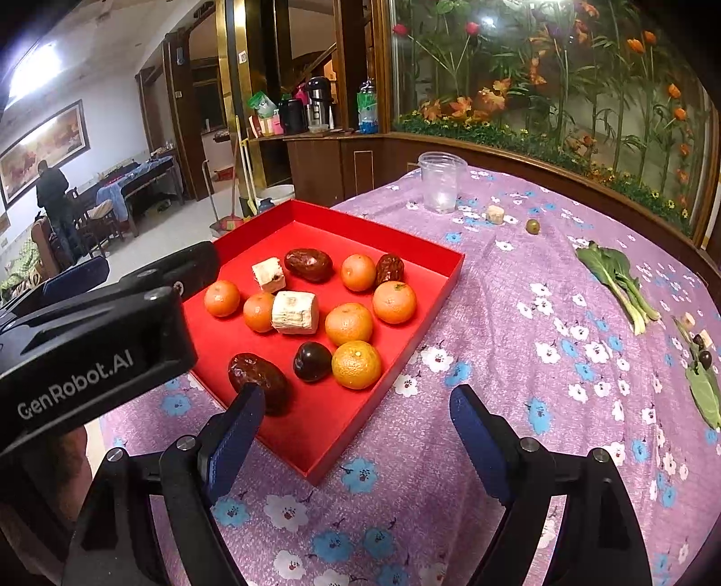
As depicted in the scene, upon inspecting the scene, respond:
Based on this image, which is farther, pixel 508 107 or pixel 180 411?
pixel 508 107

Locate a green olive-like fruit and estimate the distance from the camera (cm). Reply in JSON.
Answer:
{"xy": [532, 225], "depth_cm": 35.1}

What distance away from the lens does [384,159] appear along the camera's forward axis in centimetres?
136.9

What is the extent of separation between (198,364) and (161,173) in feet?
12.035

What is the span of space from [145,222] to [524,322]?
402.2 centimetres

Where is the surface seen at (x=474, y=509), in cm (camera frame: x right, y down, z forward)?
(6.9, 11.6, 12.0)

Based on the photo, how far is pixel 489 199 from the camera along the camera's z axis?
0.447 meters

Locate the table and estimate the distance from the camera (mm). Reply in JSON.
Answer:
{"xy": [540, 383], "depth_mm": 180}

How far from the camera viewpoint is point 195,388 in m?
0.187

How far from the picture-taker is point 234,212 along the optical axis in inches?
80.50

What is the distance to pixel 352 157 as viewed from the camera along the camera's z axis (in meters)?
1.350

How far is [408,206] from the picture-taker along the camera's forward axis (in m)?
0.416

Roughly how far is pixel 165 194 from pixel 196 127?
3.535 feet

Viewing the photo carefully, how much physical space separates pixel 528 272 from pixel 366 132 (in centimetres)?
136.0

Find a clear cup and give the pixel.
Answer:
(441,182)

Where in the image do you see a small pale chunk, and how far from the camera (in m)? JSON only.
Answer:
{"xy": [495, 213], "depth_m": 0.368}

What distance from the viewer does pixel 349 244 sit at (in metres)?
0.315

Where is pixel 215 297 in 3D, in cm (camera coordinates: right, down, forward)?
(-12.3, -1.2, 22.0)

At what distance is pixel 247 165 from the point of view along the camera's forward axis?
1.773m

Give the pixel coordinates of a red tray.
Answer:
(432, 288)

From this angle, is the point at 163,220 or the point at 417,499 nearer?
the point at 417,499

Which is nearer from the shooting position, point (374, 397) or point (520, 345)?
point (374, 397)
